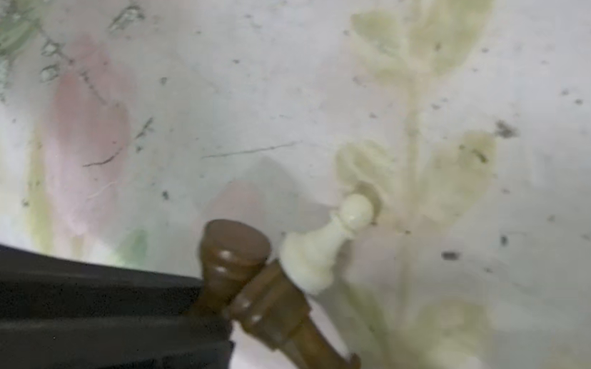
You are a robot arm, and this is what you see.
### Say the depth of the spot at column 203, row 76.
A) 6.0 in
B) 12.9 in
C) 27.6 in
A) 6.0 in

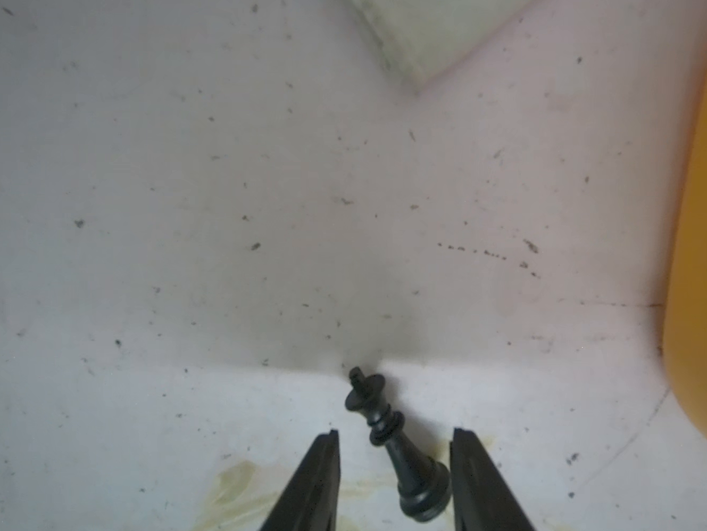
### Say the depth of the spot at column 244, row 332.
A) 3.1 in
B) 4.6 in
B) 4.6 in

